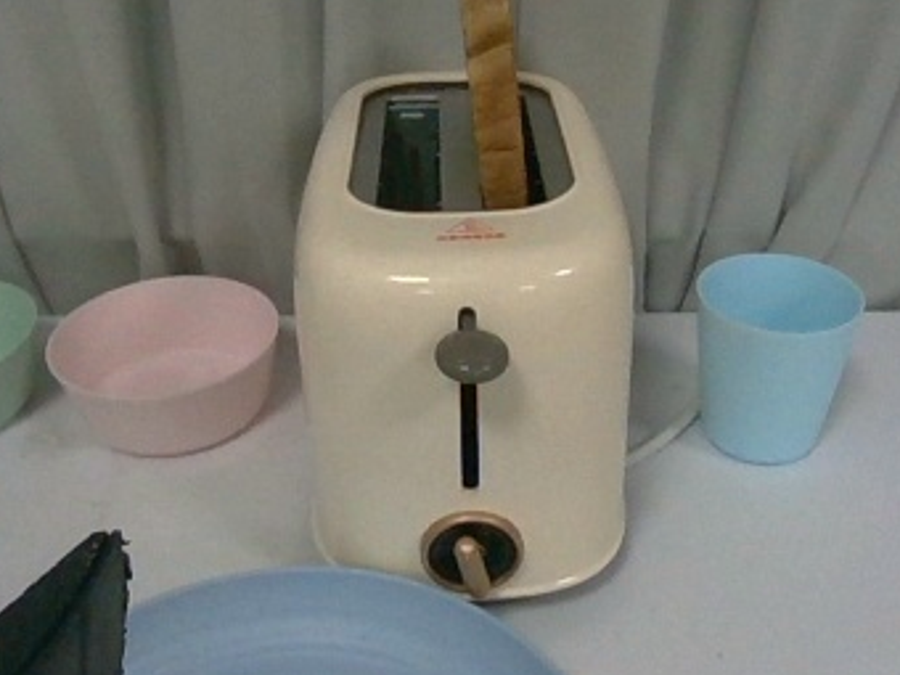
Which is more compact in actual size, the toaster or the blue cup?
the blue cup
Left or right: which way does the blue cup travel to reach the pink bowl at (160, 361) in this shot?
left
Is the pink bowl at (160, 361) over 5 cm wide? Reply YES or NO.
YES
